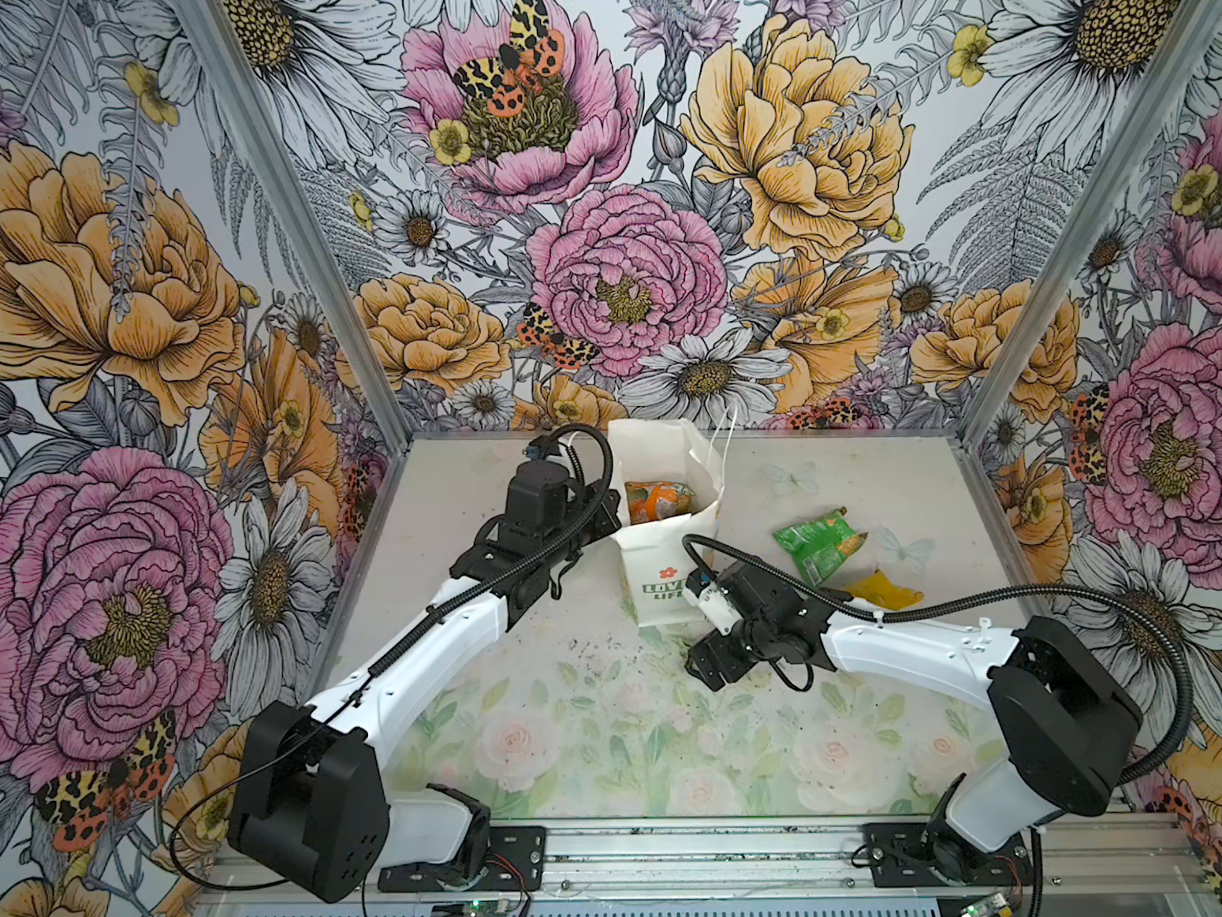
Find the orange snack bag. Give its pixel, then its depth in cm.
(646, 501), 96.2 cm
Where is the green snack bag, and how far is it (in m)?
(824, 546), 1.004 m
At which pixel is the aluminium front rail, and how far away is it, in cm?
(588, 860), 76.9 cm
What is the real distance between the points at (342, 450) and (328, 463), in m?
0.046
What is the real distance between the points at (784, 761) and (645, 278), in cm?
78.1
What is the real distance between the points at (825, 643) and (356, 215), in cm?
91.9
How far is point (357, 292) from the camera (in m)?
1.026
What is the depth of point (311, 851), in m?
0.417
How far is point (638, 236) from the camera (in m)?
0.960
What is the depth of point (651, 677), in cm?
91.9
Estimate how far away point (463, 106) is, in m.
0.820
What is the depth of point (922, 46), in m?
0.774
